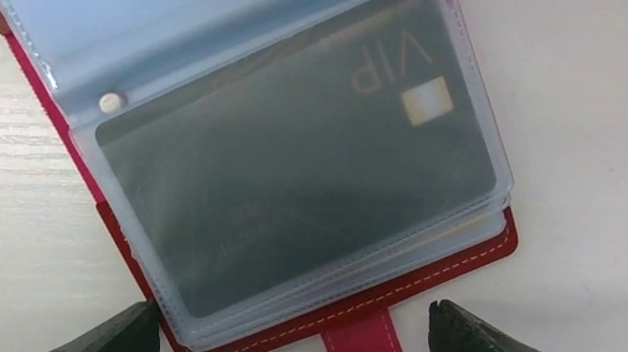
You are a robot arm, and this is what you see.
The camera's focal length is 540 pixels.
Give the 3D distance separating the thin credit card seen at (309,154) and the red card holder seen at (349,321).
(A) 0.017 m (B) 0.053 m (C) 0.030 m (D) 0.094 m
B
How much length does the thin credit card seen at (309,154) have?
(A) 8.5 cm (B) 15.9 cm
A
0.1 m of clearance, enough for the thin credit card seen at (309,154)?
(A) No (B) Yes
B
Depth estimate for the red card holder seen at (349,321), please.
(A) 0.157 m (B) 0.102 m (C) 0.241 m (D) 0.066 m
A
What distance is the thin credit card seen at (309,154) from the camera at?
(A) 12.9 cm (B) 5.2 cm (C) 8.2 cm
A
